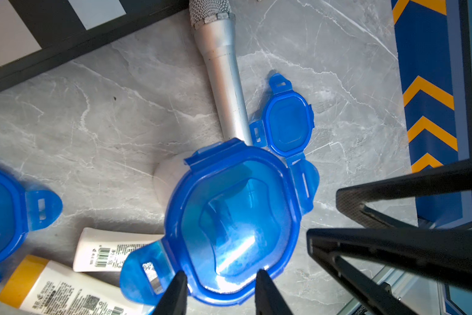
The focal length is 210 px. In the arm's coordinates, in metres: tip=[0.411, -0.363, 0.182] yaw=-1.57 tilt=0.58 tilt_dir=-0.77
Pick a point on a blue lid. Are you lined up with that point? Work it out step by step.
Blue lid: at (240, 201)
Where the gripper would land: (210, 264)
Gap right in the picture ~ 0.017 m
Gap up in the picture ~ 0.031 m
Picture right, in the arm's axes = (cos(yaw), sin(yaw)) = (cos(-1.57), sin(-1.57)) = (0.001, -1.000)
Picture up, in the arm's axes = (-sin(yaw), cos(yaw)) = (1.000, 0.001)
Move = gap right * picture right + gap up * picture up = 0.017 * (0.001, -1.000) + 0.031 * (1.000, 0.001) = (0.031, -0.017) m
Target = tip + move = (0.411, -0.363) + (0.031, -0.017) = (0.442, -0.380) m
Length of the move = sqrt(0.031**2 + (-0.017)**2) = 0.035 m
Lined up (within 0.02 m)? 0.035 >= 0.02, so no
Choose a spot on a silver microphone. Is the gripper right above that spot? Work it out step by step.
Silver microphone: at (211, 16)
Where the gripper would land: (210, 264)
Gap right in the picture ~ 0.040 m
Gap up in the picture ~ 0.179 m
Picture right, in the arm's axes = (cos(yaw), sin(yaw)) = (cos(-1.57), sin(-1.57)) = (0.001, -1.000)
Picture up, in the arm's axes = (-sin(yaw), cos(yaw)) = (1.000, 0.001)
Move = gap right * picture right + gap up * picture up = 0.040 * (0.001, -1.000) + 0.179 * (1.000, 0.001) = (0.179, -0.040) m
Target = tip + move = (0.411, -0.363) + (0.179, -0.040) = (0.590, -0.403) m
Length of the move = sqrt(0.179**2 + (-0.040)**2) = 0.183 m
Lined up (within 0.02 m)? 0.183 >= 0.02, so no
